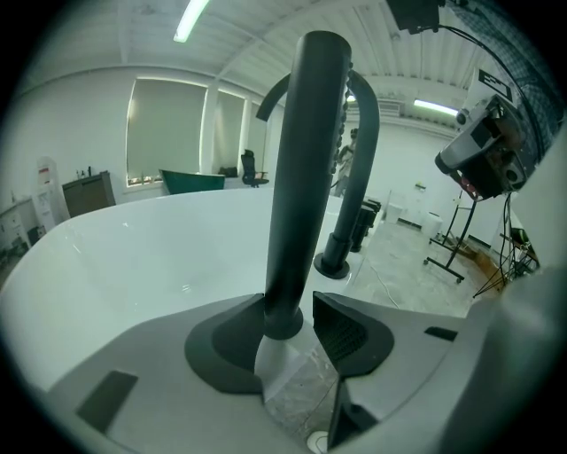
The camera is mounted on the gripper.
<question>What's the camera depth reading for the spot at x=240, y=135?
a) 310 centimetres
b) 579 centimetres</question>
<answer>a</answer>
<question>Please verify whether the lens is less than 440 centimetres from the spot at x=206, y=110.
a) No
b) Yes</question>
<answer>b</answer>
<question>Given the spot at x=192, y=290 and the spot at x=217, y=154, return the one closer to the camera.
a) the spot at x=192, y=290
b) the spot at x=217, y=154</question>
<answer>a</answer>
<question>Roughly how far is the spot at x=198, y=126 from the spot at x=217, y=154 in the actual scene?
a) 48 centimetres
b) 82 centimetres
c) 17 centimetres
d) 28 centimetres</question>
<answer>b</answer>
